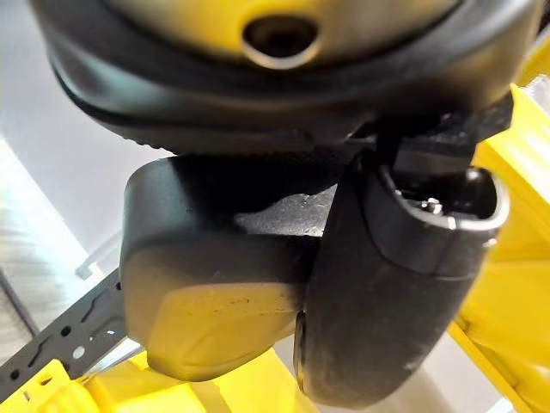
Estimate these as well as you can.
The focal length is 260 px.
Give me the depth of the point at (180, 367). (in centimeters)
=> 14.1
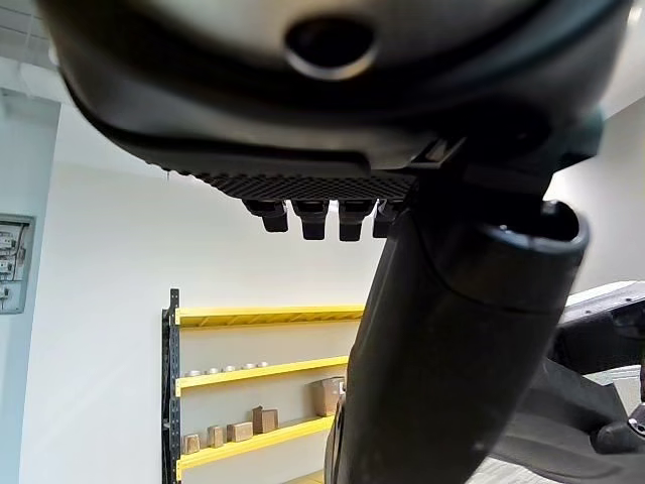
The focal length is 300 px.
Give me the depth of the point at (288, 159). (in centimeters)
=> 6.2
